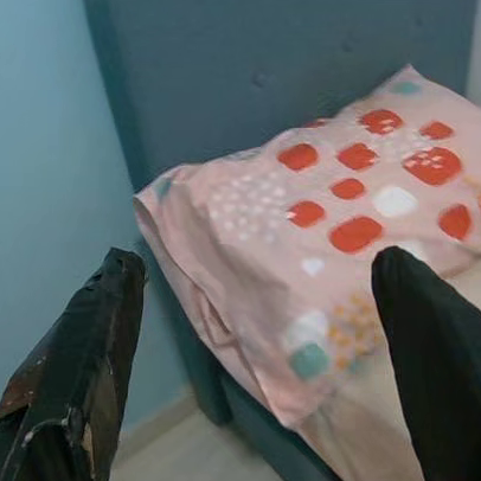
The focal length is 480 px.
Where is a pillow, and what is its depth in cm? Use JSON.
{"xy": [346, 224], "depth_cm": 64.6}
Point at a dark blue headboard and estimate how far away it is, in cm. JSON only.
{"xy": [275, 45], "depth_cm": 76.4}
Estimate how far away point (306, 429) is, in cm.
66.9
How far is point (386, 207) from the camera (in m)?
0.661
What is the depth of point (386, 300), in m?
0.101
